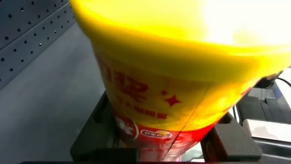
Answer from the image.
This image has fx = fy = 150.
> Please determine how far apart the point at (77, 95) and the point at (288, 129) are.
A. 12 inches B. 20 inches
B. 20 inches
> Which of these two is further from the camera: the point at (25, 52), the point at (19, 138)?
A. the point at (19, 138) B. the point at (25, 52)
B. the point at (25, 52)
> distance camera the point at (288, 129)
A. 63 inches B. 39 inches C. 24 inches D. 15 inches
D. 15 inches
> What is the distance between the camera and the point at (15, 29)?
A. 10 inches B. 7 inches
A. 10 inches
